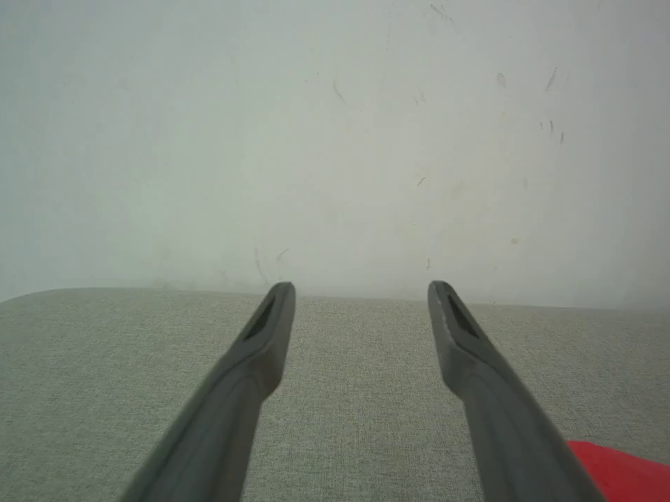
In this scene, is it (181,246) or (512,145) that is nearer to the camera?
(512,145)

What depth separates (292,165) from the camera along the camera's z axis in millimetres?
485

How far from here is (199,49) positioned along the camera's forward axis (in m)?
0.433

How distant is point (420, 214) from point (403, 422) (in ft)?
1.038

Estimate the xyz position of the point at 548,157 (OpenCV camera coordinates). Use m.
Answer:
(0.291, -0.128, 0.440)

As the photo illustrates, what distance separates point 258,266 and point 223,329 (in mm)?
211

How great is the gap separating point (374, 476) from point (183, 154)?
0.456 m

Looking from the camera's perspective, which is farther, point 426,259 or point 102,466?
point 426,259

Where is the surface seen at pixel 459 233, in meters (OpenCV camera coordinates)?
(0.186, -0.025, 0.504)

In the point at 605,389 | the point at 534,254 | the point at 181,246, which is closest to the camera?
the point at 605,389

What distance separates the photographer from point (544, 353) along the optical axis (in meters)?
0.317

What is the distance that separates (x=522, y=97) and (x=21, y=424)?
22.67 inches

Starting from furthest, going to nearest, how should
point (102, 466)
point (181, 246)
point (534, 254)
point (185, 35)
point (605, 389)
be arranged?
point (181, 246) → point (534, 254) → point (185, 35) → point (605, 389) → point (102, 466)

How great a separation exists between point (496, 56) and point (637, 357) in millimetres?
371

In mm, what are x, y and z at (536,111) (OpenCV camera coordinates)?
(260, -182, 417)

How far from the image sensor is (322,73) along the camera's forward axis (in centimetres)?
42.8

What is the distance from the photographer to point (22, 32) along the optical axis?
1.455 feet

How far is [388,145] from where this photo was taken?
18.04 inches

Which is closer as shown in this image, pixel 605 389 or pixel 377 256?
pixel 605 389

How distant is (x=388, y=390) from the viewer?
273 millimetres

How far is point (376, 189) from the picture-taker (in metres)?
0.487

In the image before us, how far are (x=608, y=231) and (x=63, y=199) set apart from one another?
2.674 ft

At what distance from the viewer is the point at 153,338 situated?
34.5cm
